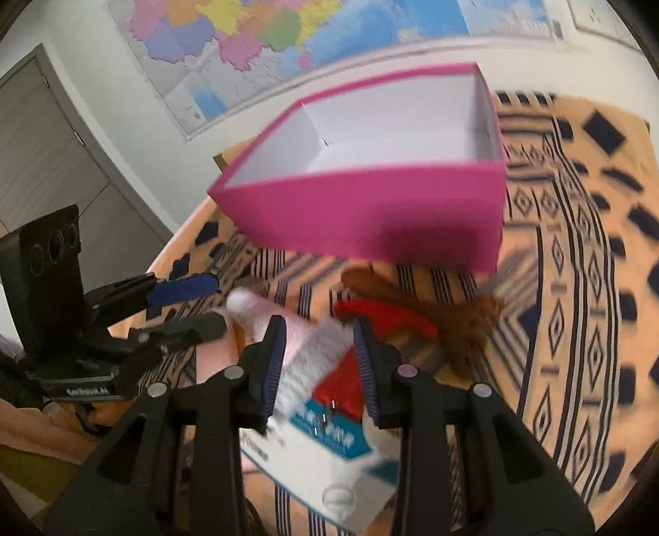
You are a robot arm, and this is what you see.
From the camera's viewpoint, the farther of the surface at [214, 326] and the surface at [392, 361] is the surface at [214, 326].
In this photo, of the surface at [467, 125] and the surface at [259, 187], the more distant one is the surface at [467, 125].
The surface at [467, 125] and the surface at [259, 187] are 29.7 cm apart.
For the surface at [278, 272] versus the surface at [437, 265], closer to the camera is the surface at [437, 265].
The depth of the surface at [175, 316] is 32.0 cm.
A string stretched from the surface at [278, 272] to the surface at [214, 326] would measure 15.9 cm.
